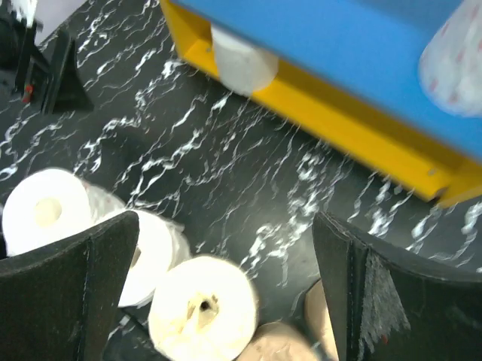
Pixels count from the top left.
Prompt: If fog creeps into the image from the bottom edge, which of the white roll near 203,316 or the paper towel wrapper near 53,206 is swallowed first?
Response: The white roll.

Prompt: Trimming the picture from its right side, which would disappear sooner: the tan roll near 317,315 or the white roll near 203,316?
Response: The tan roll.

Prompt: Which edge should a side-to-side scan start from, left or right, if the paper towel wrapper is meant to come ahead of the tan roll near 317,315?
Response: Left.

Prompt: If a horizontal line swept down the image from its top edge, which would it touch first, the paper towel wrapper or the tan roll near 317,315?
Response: The paper towel wrapper.

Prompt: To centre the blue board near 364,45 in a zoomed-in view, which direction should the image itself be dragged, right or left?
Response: Left.

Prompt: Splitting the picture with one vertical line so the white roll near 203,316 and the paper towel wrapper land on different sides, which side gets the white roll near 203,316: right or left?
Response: Right.

